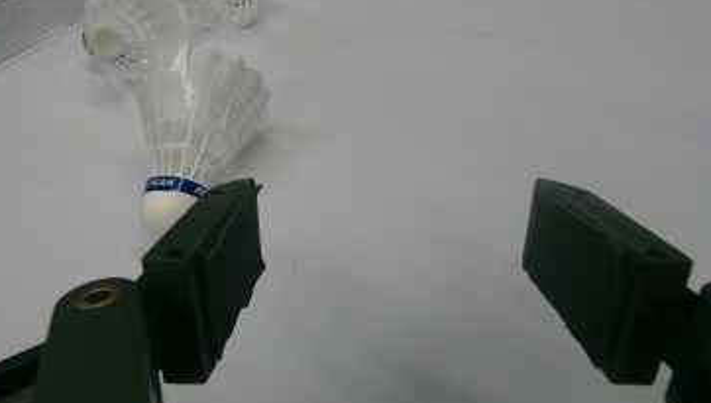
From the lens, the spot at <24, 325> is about 16.3 cm away.
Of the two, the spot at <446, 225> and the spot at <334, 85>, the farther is the spot at <334, 85>.
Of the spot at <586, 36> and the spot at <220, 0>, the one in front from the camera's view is the spot at <586, 36>.
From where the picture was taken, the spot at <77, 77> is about 29.5 cm away.
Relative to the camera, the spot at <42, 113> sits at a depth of 26.9 cm.
